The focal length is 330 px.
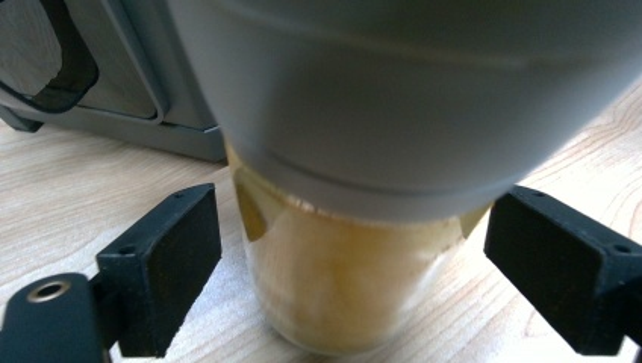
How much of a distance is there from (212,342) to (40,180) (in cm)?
14.1

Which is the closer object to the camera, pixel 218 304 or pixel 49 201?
pixel 218 304

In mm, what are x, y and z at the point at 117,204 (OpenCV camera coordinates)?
(-111, 13, 178)

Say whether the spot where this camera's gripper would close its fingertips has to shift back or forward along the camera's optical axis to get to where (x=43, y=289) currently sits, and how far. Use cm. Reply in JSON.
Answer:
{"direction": "back", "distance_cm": 5.7}

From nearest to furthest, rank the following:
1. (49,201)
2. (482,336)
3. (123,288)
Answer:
1. (123,288)
2. (482,336)
3. (49,201)

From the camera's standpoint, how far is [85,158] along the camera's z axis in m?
0.20

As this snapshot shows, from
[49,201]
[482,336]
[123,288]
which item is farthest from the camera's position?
[49,201]

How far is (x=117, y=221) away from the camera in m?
0.17

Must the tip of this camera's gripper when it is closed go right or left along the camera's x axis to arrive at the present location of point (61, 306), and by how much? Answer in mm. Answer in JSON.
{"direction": "left", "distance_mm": 51}

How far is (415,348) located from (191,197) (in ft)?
0.36

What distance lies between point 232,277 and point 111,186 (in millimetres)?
94

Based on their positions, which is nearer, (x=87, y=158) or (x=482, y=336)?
(x=482, y=336)

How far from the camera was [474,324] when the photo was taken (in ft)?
0.47

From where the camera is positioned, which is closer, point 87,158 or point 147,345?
point 147,345

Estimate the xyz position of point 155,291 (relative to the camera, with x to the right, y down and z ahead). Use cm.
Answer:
(-3.3, 2.2, 6.4)

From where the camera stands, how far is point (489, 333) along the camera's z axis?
0.14 metres

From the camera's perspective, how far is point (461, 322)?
0.14 m

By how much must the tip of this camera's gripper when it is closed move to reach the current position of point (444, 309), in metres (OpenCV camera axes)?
(0.045, 0.050, 0.033)

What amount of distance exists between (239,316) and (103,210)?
0.10m

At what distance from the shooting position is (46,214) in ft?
0.57

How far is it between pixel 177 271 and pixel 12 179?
0.18 m

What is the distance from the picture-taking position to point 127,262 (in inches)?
2.41

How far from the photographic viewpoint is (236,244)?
16.6 cm

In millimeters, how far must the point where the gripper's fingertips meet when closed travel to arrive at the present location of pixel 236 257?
76

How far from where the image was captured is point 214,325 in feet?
0.46

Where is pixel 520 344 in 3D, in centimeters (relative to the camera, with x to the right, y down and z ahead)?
(8.3, 6.8, 13.6)
